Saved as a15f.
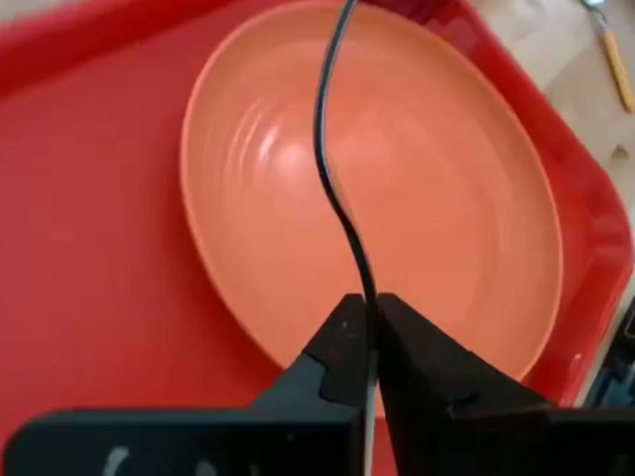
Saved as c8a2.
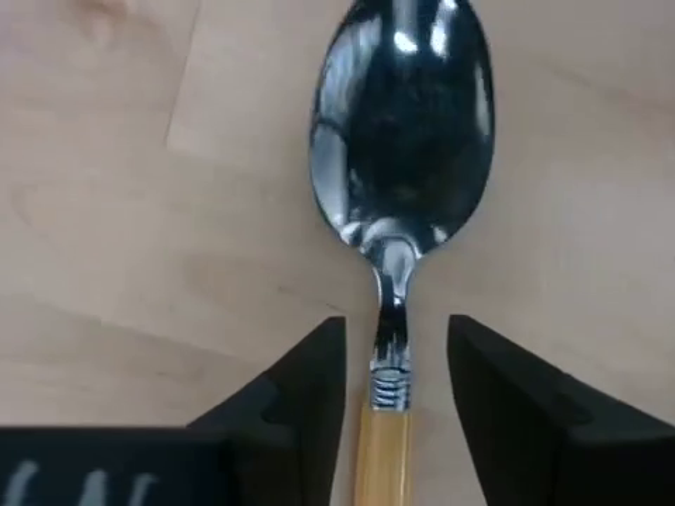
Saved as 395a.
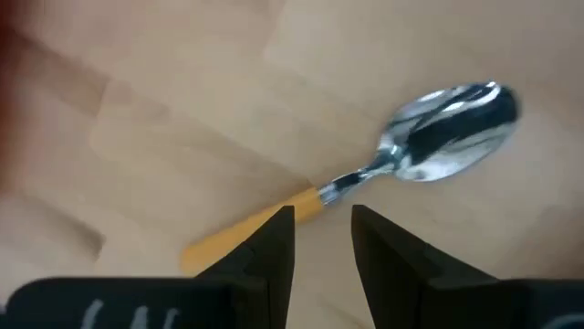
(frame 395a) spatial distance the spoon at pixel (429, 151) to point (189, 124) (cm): 12.4
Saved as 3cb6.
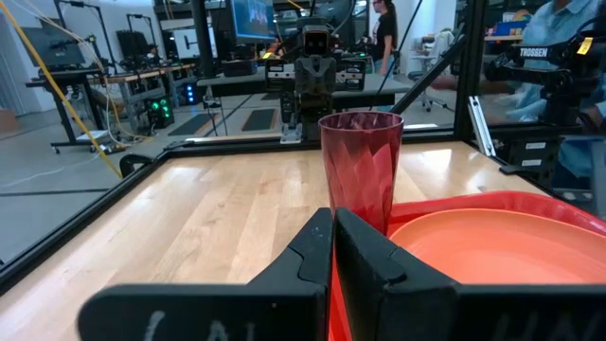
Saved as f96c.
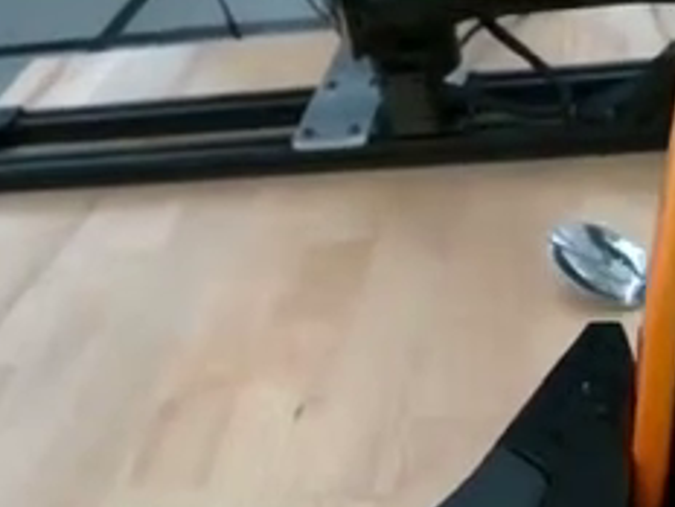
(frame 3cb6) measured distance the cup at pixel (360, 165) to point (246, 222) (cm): 23.5
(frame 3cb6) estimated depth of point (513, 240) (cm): 34.6
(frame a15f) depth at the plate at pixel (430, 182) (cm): 31.6
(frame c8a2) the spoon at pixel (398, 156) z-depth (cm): 9.4
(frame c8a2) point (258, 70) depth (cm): 10.1
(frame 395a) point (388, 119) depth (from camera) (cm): 14.5
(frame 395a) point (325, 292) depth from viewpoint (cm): 16.7
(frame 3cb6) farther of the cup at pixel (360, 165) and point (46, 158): point (46, 158)
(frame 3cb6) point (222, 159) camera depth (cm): 74.2
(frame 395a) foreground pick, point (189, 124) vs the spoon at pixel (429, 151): spoon at pixel (429, 151)
